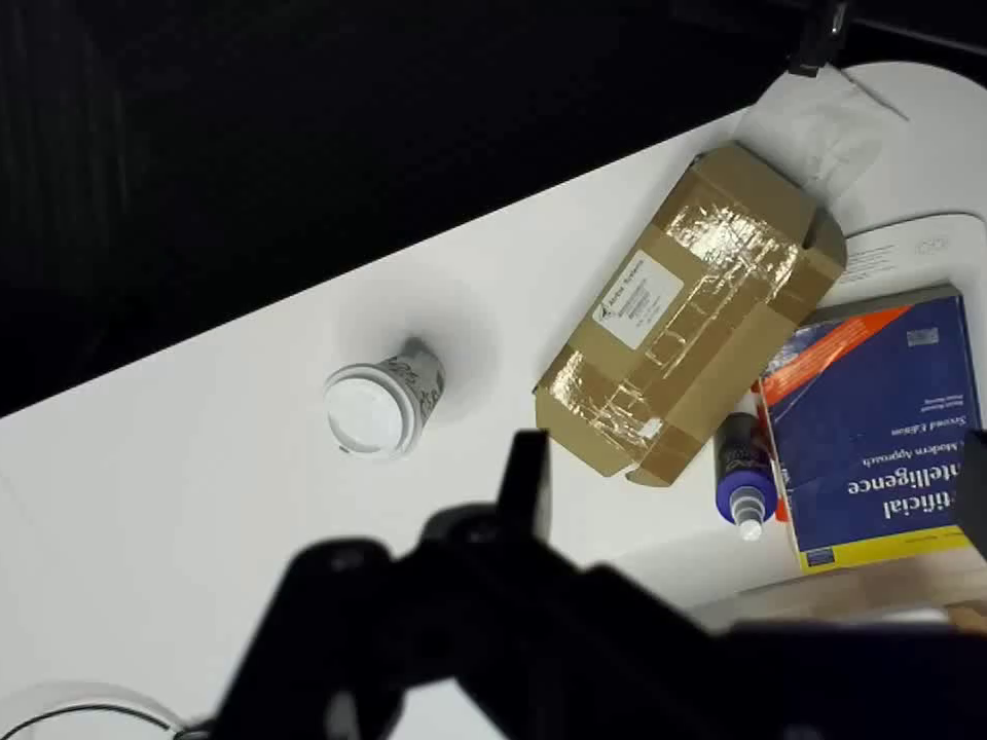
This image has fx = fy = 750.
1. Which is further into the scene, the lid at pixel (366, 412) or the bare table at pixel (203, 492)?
The bare table
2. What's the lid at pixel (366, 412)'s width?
About 7.0 centimetres
